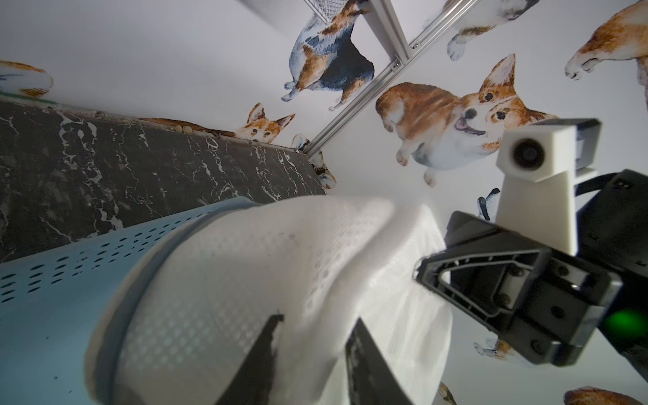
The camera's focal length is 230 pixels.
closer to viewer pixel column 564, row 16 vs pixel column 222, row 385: Pixel column 222, row 385
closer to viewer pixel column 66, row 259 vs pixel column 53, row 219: Pixel column 66, row 259
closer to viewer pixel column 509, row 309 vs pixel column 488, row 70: Pixel column 509, row 309
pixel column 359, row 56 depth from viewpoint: 585 mm
